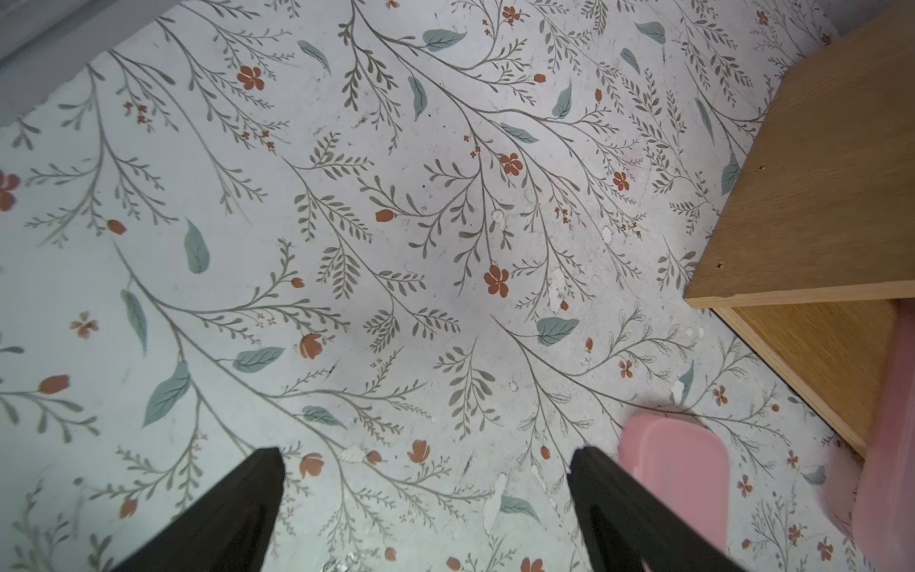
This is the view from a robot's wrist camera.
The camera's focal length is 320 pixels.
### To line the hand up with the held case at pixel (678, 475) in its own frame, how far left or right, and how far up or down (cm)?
right: 16 cm, down: 11 cm

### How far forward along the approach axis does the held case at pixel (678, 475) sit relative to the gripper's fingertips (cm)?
7 cm

